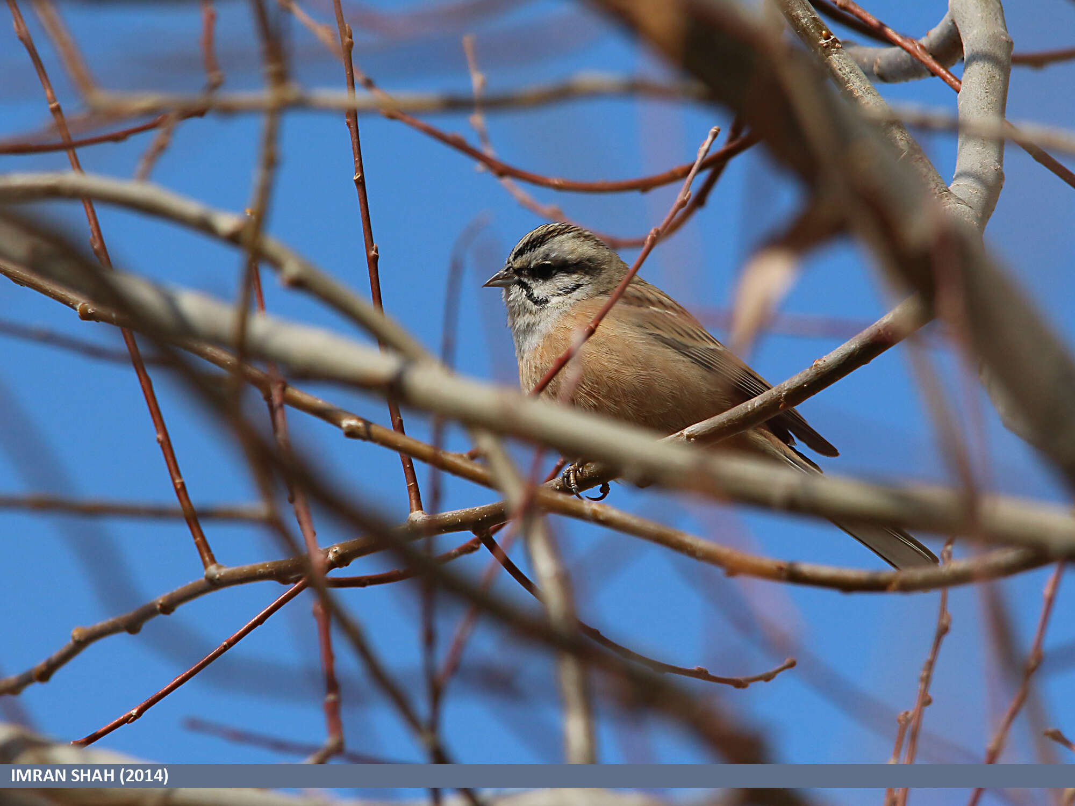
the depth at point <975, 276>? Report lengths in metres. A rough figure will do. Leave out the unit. 0.20
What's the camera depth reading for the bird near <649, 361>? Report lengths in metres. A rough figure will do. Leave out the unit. 0.41
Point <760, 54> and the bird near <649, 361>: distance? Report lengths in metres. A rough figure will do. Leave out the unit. 0.21
